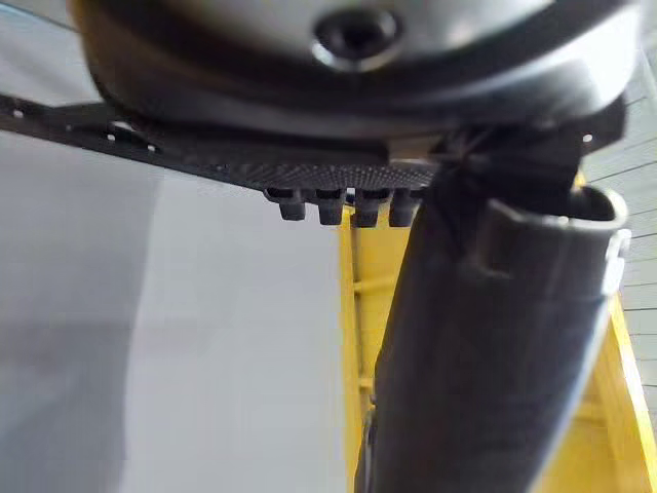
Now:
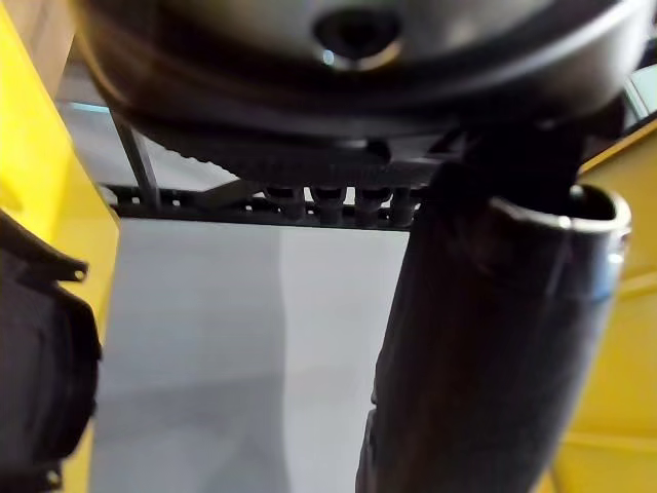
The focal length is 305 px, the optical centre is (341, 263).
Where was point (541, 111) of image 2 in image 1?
on the gripper
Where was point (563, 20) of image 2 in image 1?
on the gripper
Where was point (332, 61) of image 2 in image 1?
moved
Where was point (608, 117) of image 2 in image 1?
on the gripper
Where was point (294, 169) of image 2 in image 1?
on the gripper
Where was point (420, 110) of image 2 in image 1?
on the gripper
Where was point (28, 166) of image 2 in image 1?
out of view
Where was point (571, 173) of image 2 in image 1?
on the gripper
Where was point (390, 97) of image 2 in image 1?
on the gripper
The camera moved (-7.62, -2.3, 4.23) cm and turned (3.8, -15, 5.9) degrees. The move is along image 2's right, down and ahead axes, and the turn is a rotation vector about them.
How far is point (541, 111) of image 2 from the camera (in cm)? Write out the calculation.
Match in image 1: it moves with the camera, so can't triangulate
Estimated depth ~ 4.7 cm
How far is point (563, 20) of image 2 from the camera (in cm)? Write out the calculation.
Match in image 1: it moves with the camera, so can't triangulate
Estimated depth ~ 3.9 cm
